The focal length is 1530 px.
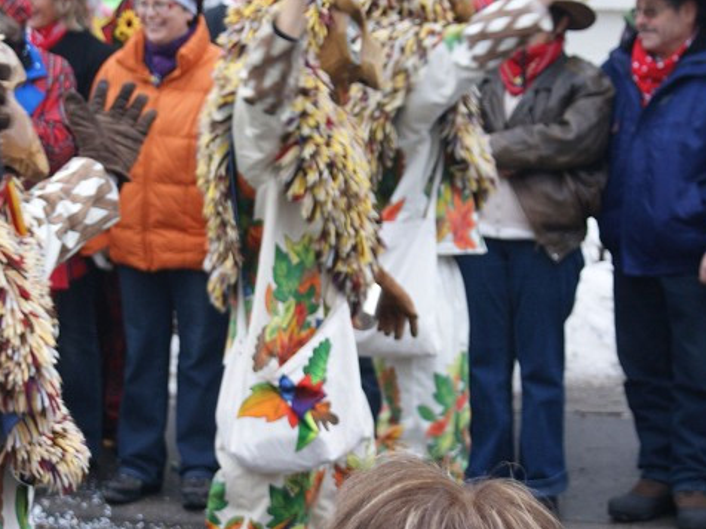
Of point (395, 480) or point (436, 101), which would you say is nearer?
point (395, 480)

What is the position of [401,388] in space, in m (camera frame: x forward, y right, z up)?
(5.07, 0.16, -0.41)

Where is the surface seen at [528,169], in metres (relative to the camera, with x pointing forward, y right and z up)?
(5.57, 0.63, 0.34)

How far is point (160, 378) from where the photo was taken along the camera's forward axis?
235 inches

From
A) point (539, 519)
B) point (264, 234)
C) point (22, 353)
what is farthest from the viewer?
point (264, 234)

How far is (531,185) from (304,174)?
1616 millimetres

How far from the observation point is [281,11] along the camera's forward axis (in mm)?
3938

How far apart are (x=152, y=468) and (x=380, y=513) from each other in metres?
4.17

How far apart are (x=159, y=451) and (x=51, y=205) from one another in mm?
2347

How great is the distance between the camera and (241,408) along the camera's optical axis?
427 centimetres

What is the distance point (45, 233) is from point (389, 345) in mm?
1524

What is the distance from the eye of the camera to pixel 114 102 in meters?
4.55

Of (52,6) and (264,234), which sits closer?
(264,234)

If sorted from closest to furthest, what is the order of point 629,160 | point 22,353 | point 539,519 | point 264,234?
point 539,519
point 22,353
point 264,234
point 629,160

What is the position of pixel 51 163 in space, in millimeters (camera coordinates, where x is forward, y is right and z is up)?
(5112, -1019, 340)

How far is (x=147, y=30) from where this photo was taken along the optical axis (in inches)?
213

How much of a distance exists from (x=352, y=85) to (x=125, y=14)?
2383mm

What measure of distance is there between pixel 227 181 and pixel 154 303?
1.66 metres

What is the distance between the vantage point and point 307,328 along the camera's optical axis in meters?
4.28

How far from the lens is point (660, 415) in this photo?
19.0 feet

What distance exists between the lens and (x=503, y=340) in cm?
567

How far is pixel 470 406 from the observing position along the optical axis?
227 inches
